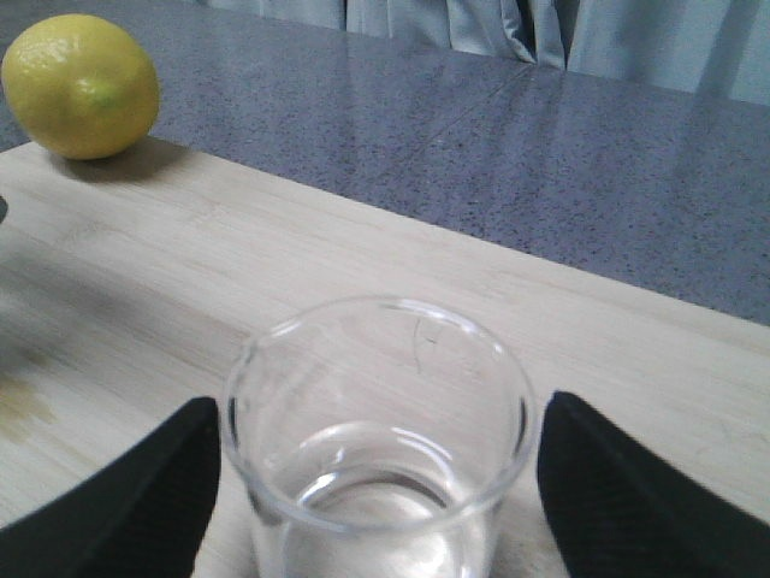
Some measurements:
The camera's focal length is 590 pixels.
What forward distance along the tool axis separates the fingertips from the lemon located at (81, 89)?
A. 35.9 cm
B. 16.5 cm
B
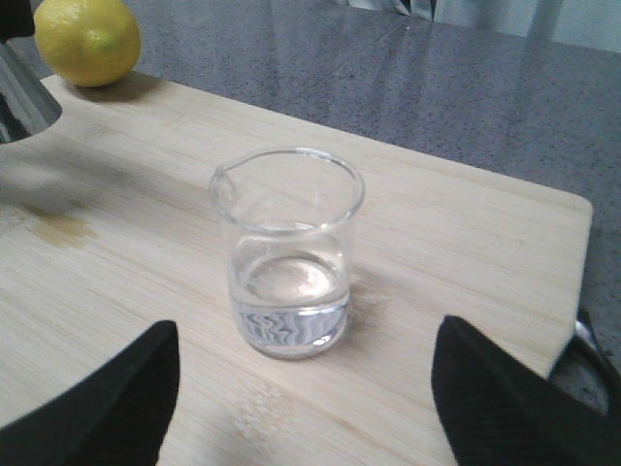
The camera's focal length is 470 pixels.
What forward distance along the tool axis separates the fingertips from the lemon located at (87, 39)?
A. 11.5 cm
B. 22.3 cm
B
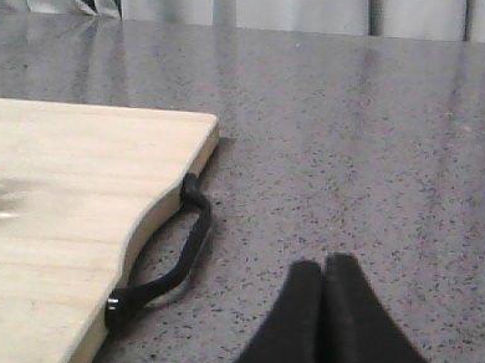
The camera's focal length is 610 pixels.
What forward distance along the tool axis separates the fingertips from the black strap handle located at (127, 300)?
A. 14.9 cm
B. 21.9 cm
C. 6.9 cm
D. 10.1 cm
D
